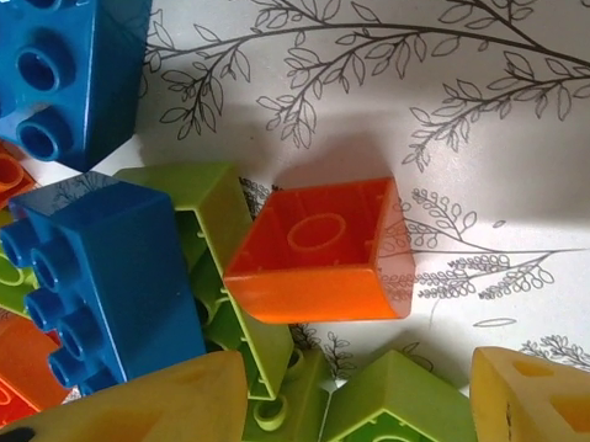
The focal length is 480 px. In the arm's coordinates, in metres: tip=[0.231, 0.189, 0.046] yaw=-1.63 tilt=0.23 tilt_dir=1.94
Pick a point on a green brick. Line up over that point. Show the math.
Green brick: pixel (399, 425)
Going straight down, the gripper lands at: (385, 253)
Offset right in the image ≈ 0.008 m
Offset up in the image ≈ -0.044 m
Image right, in the arm's axes = (cos(yaw), sin(yaw)) = (cos(-1.63), sin(-1.63)) = (-0.059, -0.998)
Image up, in the arm's axes = (-sin(yaw), cos(yaw)) = (0.998, -0.059)
Move = offset right * image right + offset up * image up = 0.008 * (-0.059, -0.998) + (-0.044) * (0.998, -0.059) = (-0.044, -0.005) m
Target = tip + move = (0.231, 0.189) + (-0.044, -0.005) = (0.187, 0.184) m
Length of the move = sqrt((-0.044)^2 + (-0.005)^2) = 0.044 m
Lined up already (within 0.02 m)? 0.044 >= 0.02, so no
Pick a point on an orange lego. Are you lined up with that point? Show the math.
Orange lego: pixel (325, 253)
Going straight down, the gripper lands at: (385, 253)
Offset right in the image ≈ -0.009 m
Offset up in the image ≈ 0.017 m
Image right, in the arm's axes = (cos(yaw), sin(yaw)) = (cos(-1.63), sin(-1.63)) = (-0.059, -0.998)
Image up, in the arm's axes = (-sin(yaw), cos(yaw)) = (0.998, -0.059)
Move = offset right * image right + offset up * image up = -0.009 * (-0.059, -0.998) + 0.017 * (0.998, -0.059) = (0.017, 0.008) m
Target = tip + move = (0.231, 0.189) + (0.017, 0.008) = (0.248, 0.197) m
Length of the move = sqrt(0.017^2 + 0.008^2) = 0.019 m
Lined up (within 0.02 m)? 0.019 < 0.02, so yes
